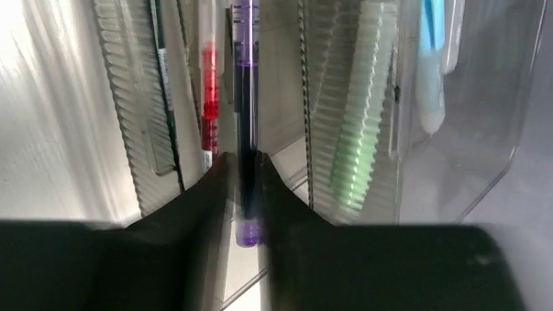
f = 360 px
Query: If I'm looking through this camera, how far away is the slim blue box cutter at (x=431, y=42) in metres? Use a full sentence.
Result: The camera is separated from the slim blue box cutter at (x=431, y=42) by 0.232 m.
Query: Does the slim blue box cutter at (x=431, y=42) lie left or right of the jaws? Use a full sentence.
Result: The slim blue box cutter at (x=431, y=42) lies to the gripper's right.
